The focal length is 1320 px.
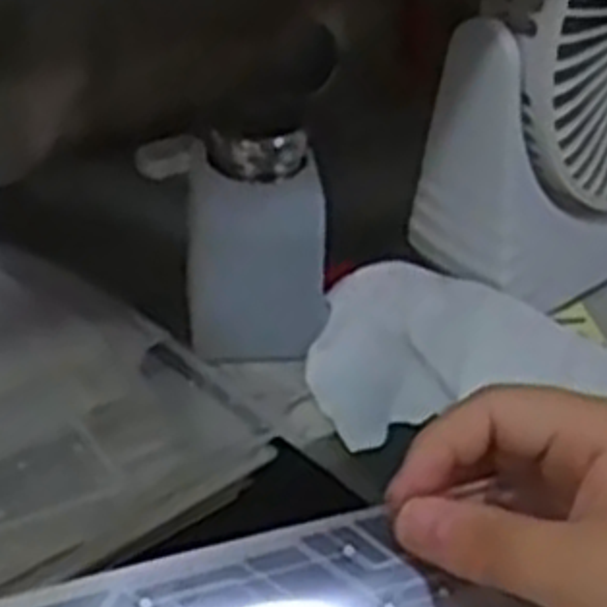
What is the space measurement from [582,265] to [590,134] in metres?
0.071

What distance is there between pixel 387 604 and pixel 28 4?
430mm

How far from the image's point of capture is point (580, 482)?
381 millimetres

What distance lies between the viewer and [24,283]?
1.720 ft

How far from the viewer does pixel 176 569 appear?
0.359m

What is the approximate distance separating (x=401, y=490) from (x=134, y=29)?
415mm

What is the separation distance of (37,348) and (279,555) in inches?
5.80

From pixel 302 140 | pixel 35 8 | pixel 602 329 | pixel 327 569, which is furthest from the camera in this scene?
pixel 35 8

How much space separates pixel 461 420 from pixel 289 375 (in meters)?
0.175

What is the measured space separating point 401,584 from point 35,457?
124mm

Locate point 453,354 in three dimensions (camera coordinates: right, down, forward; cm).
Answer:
(6.2, 2.1, 54.0)

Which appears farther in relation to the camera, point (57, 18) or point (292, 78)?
point (57, 18)

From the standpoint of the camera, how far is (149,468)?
480 mm

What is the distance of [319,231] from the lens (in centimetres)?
53.3

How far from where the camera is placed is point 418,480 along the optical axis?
0.384 meters

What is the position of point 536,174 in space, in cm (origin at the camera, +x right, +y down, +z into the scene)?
(9.8, -5.4, 55.4)

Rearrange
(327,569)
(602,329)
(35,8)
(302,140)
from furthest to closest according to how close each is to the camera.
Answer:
1. (35,8)
2. (602,329)
3. (302,140)
4. (327,569)

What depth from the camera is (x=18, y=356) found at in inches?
18.55

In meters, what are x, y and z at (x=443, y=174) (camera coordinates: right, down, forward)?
(0.060, -0.055, 0.565)

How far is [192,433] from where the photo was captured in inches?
19.52

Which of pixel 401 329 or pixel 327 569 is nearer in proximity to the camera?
pixel 327 569

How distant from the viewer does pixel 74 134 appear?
74.9 centimetres

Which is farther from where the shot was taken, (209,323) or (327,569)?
(209,323)
